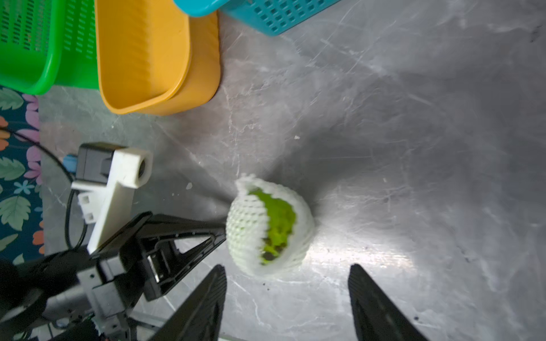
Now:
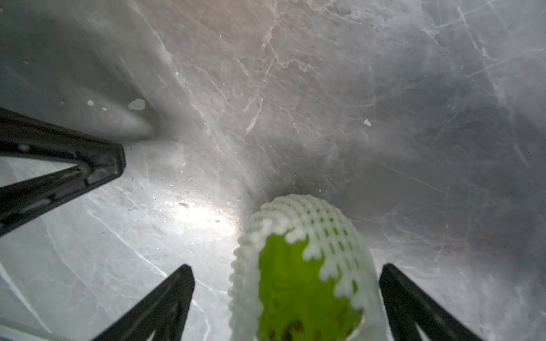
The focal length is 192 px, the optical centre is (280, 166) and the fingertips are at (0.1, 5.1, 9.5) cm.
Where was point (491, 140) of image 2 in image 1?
[388, 102]
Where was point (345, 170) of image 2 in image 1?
[296, 172]
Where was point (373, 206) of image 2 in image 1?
[324, 189]
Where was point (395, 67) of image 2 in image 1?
[299, 96]
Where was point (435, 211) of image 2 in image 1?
[369, 173]
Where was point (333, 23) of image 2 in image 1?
[257, 95]
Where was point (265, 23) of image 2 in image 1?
[227, 116]
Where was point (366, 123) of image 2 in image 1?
[296, 138]
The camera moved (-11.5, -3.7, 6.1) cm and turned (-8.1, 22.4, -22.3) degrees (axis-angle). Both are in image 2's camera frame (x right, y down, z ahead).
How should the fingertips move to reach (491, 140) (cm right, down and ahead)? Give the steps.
Match in image 1: (388, 102)
Lens distortion: small
Corrected for the turn = (388, 102) rotated by (8.1, -22.4, 22.3) degrees = (326, 111)
Shift in x = 326 - 491 = -165 px
Pixels from centre = 326 - 280 = 46 px
Depth = (focal length × move right - pixels from centre × move ahead) / shift = (192 × (-11.5) - 46 × 6.1) / (-165) = (-2208 - 280.6) / (-165) = -2488.6 / (-165) = 15.1 cm
Right of the camera = (x - centre x) × depth / focal length = (491 - 280) × 15.1 / 192 = 16.6 cm
Down from the camera = (y - centre y) × depth / focal length = (140 - 166) × 15.1 / 192 = -2.0 cm
Offset = (right, down, depth) - fingertips = (16.6, -2.0, 15.1) - (0.1, 5.1, 9.5) = (16.5, -7.1, 5.6) cm
Between the fingers? no
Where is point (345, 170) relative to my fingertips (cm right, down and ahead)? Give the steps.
Match in image 1: (296, 172)
Lens distortion: small
Corrected for the turn = (296, 172) rotated by (8.1, -22.4, 22.3) degrees = (223, 136)
Shift in x = 223 - 345 = -122 px
Pixels from centre = 223 - 280 = -57 px
Depth = (focal length × move right - pixels from centre × move ahead) / shift = (192 × (-11.5) - (-57) × 6.1) / (-122) = (-2208 - (-347.7)) / (-122) = -1860.3 / (-122) = 15.2 cm
Right of the camera = (x - centre x) × depth / focal length = (345 - 280) × 15.2 / 192 = 5.1 cm
Down from the camera = (y - centre y) × depth / focal length = (170 - 166) × 15.2 / 192 = 0.3 cm
Offset = (right, down, depth) - fingertips = (5.1, 0.3, 15.2) - (0.1, 5.1, 9.5) = (5.0, -4.8, 5.7) cm
Between the fingers? no
